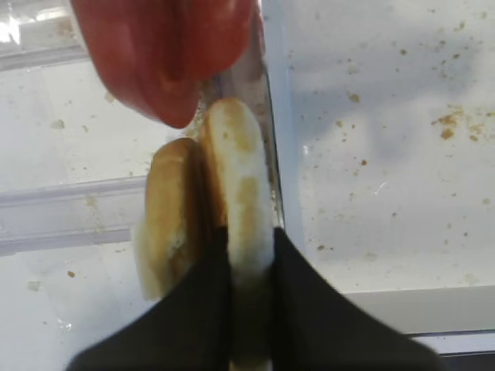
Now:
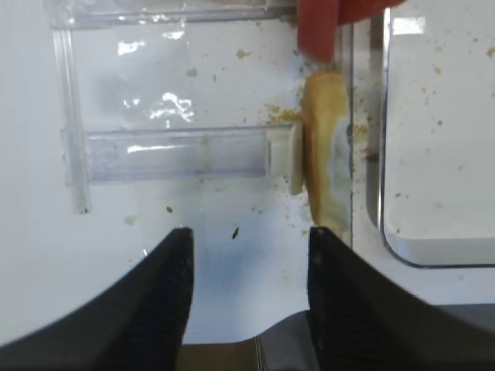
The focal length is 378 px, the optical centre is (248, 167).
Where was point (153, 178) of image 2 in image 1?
[45, 244]
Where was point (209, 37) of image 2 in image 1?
[67, 82]
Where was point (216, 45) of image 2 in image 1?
[78, 91]
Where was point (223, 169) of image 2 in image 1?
[119, 229]
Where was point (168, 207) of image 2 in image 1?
[69, 272]
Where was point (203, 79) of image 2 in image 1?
[73, 132]
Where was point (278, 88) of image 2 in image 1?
[162, 134]
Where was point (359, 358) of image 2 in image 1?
on the gripper
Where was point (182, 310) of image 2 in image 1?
on the gripper
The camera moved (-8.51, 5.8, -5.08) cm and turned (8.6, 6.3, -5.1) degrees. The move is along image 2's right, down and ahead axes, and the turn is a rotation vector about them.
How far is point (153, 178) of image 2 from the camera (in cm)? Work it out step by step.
In image 1: (45, 244)
Lens distortion: small
With the camera's turn undone = (45, 244) rotated by (-8.6, -6.3, 5.1) degrees = (-32, 291)
Disparity in x = -32 − 153 = -185 px
Pixels from centre = -32 − 248 = -280 px
Depth = (focal length × move right − pixels from centre × move ahead) / disparity = (378 × (-8.51) − (-280) × (-5.08)) / (-185) = (-3216.78 − 1422.4) / (-185) = -4639.18 / (-185) = 25.1 cm
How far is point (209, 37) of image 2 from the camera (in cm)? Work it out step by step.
In image 1: (67, 82)
Lens distortion: small
With the camera's turn undone = (67, 82) rotated by (-8.6, -6.3, 5.1) degrees = (25, 119)
Disparity in x = 25 − 209 = -184 px
Pixels from centre = 25 − 248 = -223 px
Depth = (focal length × move right − pixels from centre × move ahead) / disparity = (378 × (-8.51) − (-223) × (-5.08)) / (-184) = (-3216.78 − 1132.84) / (-184) = -4349.62 / (-184) = 23.6 cm
